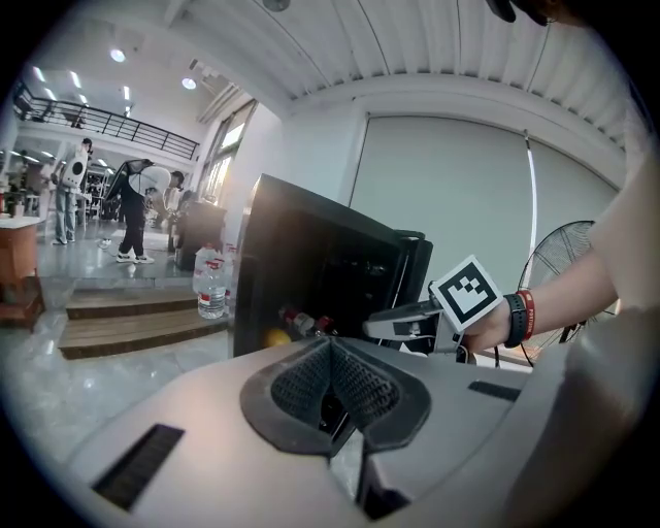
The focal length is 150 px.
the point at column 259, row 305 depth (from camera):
22cm.
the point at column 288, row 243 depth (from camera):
54cm.
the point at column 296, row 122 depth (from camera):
178cm.
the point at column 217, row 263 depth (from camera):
127cm.
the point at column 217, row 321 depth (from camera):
126cm.
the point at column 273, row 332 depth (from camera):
39cm.
